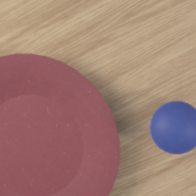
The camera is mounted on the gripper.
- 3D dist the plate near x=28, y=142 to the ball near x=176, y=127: 218 millimeters
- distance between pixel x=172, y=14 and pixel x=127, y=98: 125 millimeters
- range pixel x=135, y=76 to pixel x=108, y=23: 79 millimeters
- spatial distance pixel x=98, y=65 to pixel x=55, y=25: 81 millimeters
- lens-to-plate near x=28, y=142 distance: 417 millimeters
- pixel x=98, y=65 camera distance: 392 millimeters
